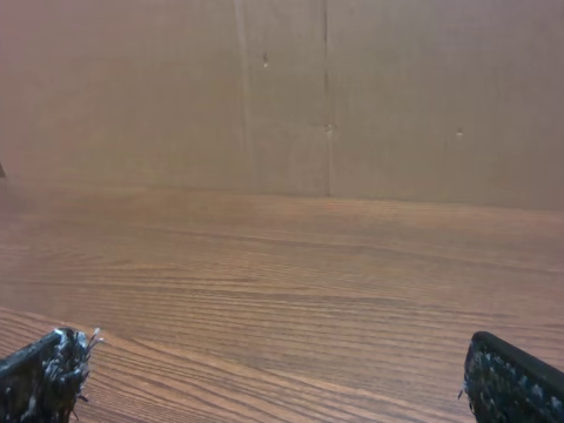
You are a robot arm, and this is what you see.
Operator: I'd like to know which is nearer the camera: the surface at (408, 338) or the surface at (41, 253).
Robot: the surface at (408, 338)
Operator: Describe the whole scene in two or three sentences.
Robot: An empty surface with brown wood grain stretches across the view, with a plain brownish wall or panel standing behind it. Two dark, shiny gripper fingers with frayed edges poke in at the bottom left and bottom right corners.
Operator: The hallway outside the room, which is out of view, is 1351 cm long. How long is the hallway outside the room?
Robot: The hallway outside the room is 1351 cm long.
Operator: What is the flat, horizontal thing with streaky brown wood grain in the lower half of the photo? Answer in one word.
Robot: Table
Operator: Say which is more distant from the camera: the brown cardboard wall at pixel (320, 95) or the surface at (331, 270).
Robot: the brown cardboard wall at pixel (320, 95)
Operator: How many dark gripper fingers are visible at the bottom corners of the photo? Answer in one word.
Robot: Two
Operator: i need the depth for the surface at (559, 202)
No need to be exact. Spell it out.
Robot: fifty-four centimetres
